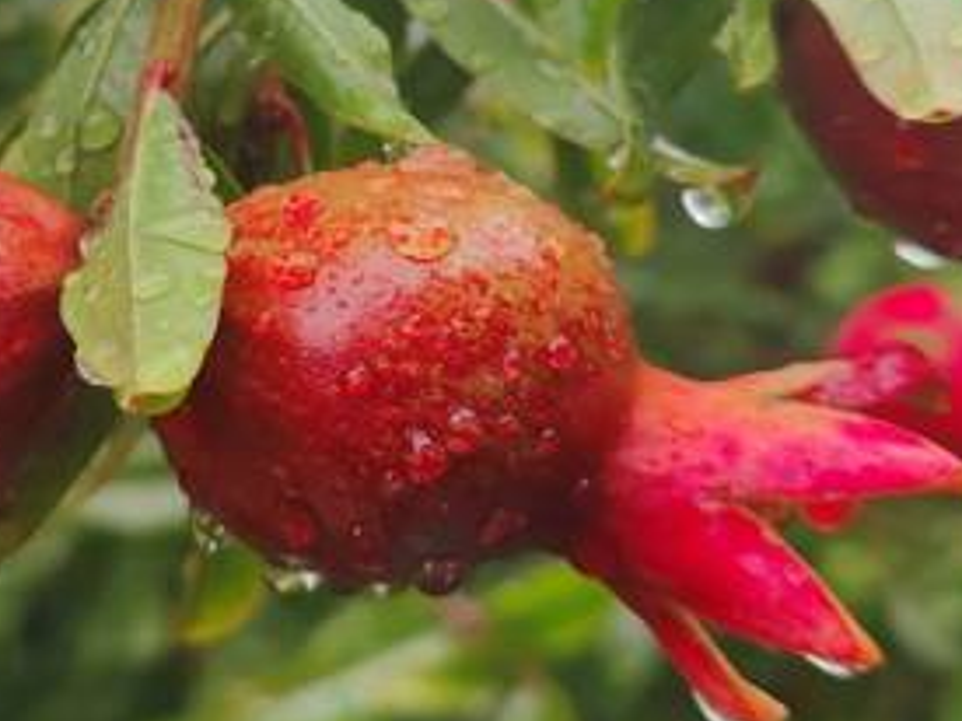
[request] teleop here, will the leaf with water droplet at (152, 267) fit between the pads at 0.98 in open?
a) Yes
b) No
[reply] a
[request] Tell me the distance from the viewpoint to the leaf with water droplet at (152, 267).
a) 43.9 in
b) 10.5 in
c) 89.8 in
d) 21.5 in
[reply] b
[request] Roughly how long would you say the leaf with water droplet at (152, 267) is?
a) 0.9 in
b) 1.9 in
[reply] a
